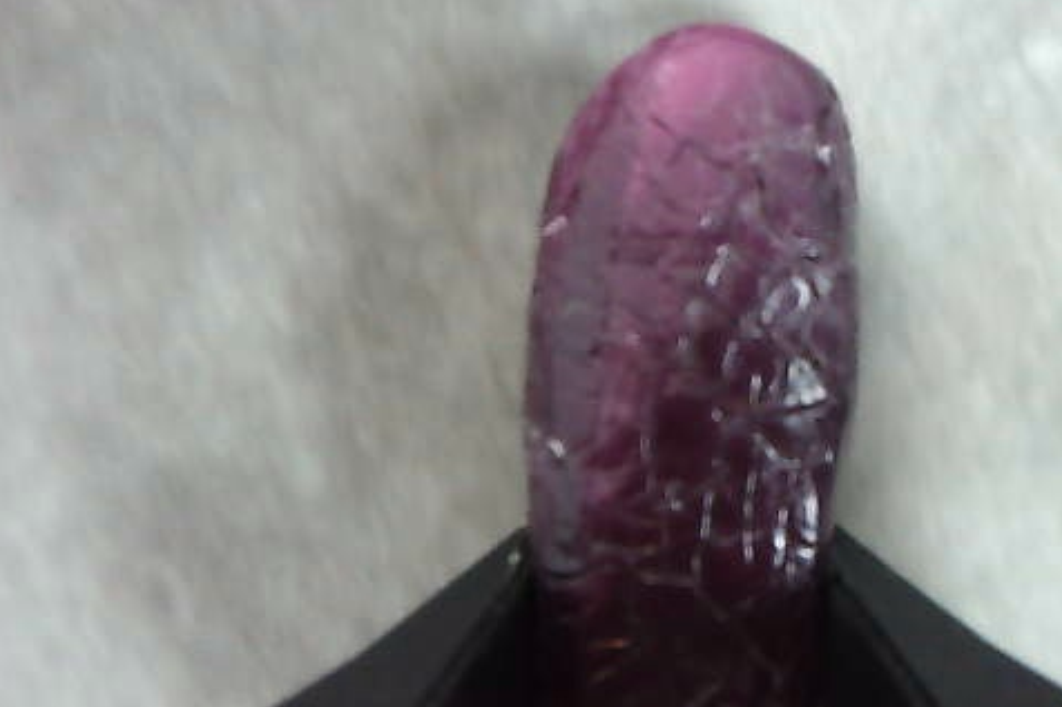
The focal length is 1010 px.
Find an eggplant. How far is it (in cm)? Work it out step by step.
Position in the image: (692, 395)
Opposite edges: (527, 454), (837, 454)
Apparent size = 837 − 527 = 310 px
Real size ≈ 3.4 cm
Depth = focal length × real size ÷ apparent size = 1010 × 3.4 ÷ 310 = 11.1 cm
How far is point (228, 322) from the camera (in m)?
0.149
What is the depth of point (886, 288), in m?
0.152
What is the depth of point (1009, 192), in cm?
15.3
